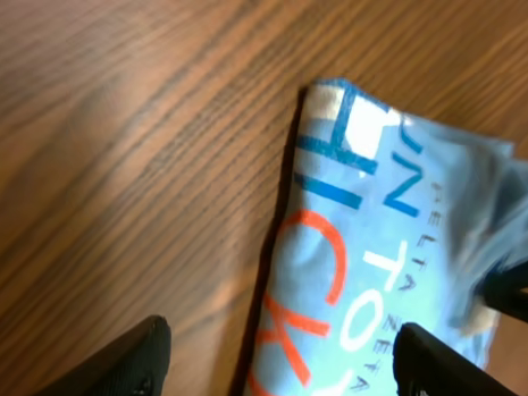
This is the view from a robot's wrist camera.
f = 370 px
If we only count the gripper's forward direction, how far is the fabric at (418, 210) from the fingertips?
About 136 mm, forward only.

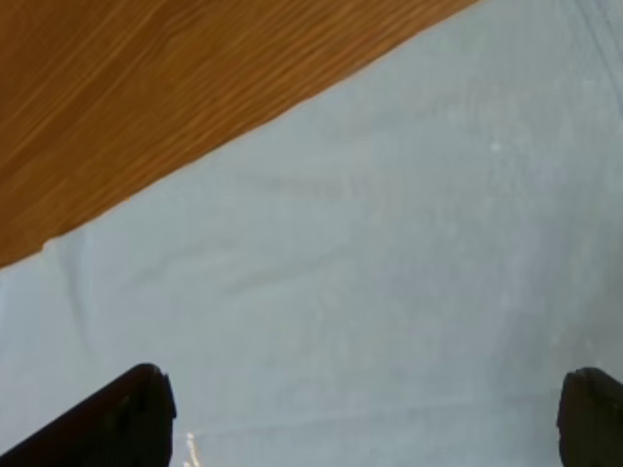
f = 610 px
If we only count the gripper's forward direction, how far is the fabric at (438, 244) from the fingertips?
About 145 mm, forward only.

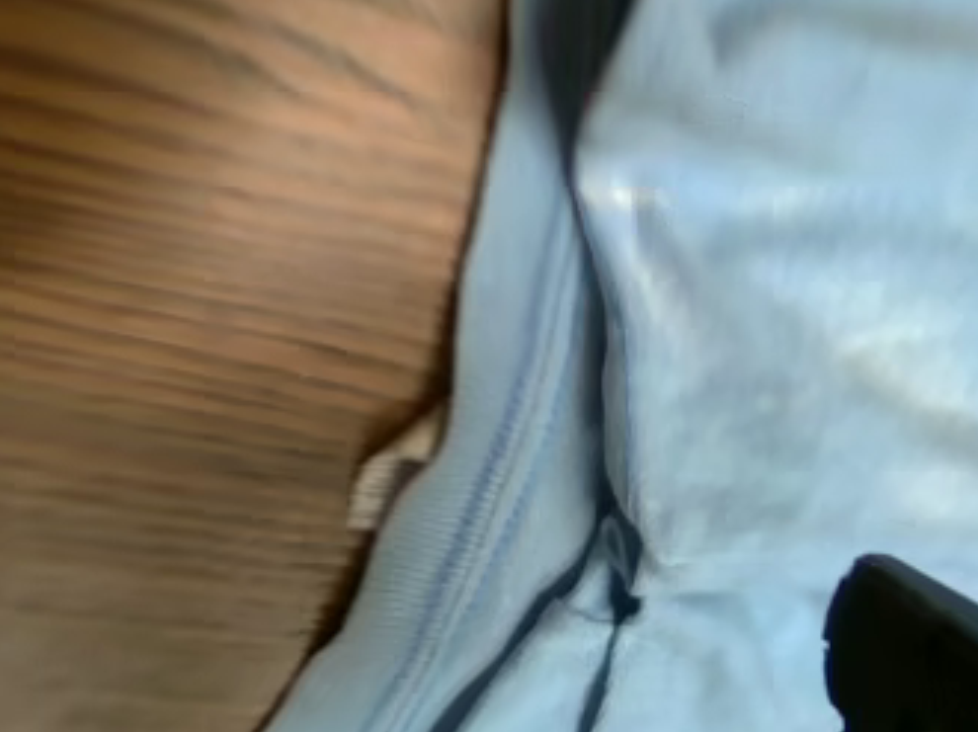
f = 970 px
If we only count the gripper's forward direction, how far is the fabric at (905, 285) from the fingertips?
About 76 mm, forward only.

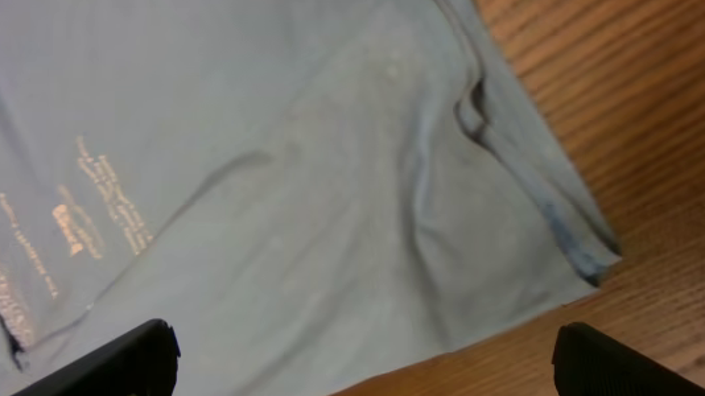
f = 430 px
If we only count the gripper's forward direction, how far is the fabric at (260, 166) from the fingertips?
About 154 mm, forward only.

